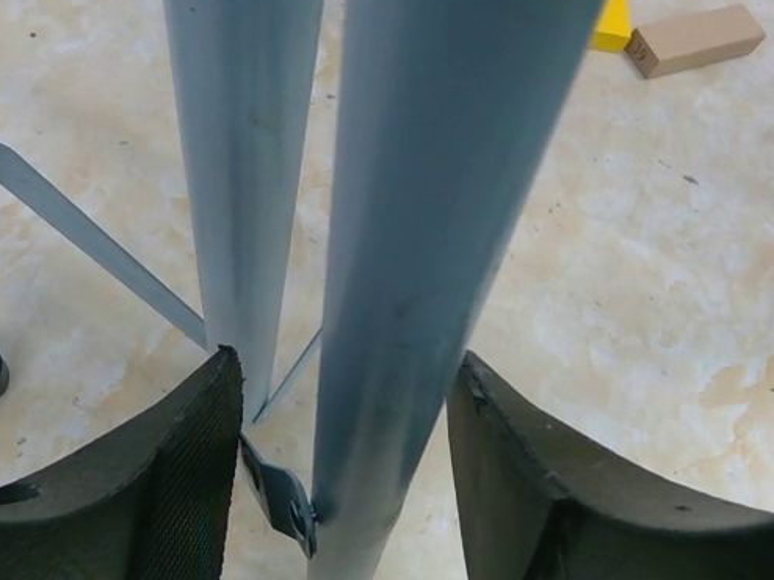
1. Could you estimate how far the pole near (461, 55) is from the camera? Measure in cm. Format: JSON
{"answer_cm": 6}
2. What would you say the width of the wooden block near (688, 43) is? Measure in cm. Format: JSON
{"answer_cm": 3}
3. How far is the wooden block near (688, 43) located from the pole near (461, 55)? Measure in cm. Format: JSON
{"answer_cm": 36}
4. How far into the scene is the wooden block near (688, 43), counting from the camera? Measure in cm. Format: JSON
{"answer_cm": 36}
